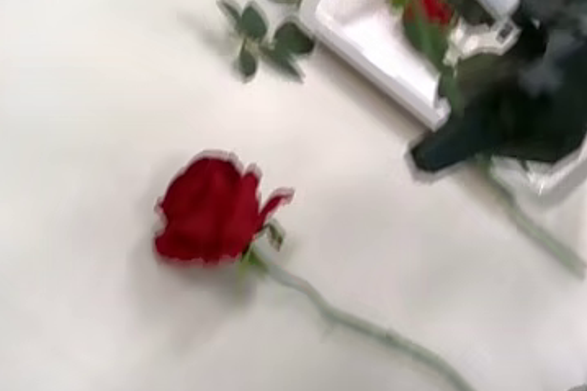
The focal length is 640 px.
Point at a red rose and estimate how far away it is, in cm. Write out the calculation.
Position in the image: (210, 208)
Opposite edges: (172, 259), (250, 166)
Apparent size = sqrt((250 - 172)^2 + (259 - 166)^2) = 121 px
Real size ≈ 7.9 cm
Distance from the camera = focal length * real size / apparent size = 640 * 7.9 / 121 = 41.8 cm
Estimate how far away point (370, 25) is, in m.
0.85
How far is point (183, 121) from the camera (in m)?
0.55
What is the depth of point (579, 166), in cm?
67.7
